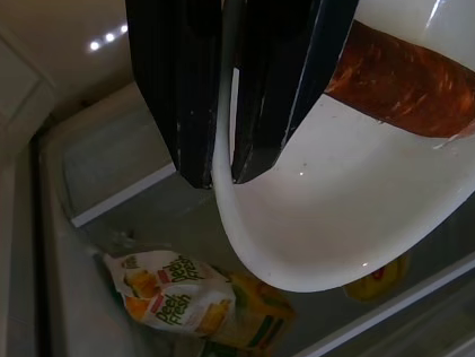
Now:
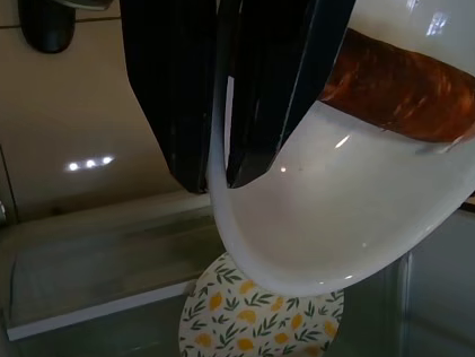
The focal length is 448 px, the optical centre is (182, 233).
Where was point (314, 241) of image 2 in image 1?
hidden
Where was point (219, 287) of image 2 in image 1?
hidden
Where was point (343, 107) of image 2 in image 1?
moved
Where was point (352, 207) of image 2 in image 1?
hidden
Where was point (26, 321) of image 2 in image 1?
[85, 208]
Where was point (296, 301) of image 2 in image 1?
hidden
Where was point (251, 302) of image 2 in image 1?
hidden
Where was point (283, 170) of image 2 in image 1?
hidden
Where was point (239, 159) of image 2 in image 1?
on the gripper
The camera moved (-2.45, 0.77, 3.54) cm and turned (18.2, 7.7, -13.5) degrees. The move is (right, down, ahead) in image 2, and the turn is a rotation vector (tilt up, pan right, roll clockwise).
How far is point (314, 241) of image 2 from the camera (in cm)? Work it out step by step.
In image 1: hidden, so can't triangulate
Estimated depth ≈ 14.5 cm
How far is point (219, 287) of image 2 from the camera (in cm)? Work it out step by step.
In image 1: hidden, so can't triangulate
Estimated depth ≈ 31.2 cm
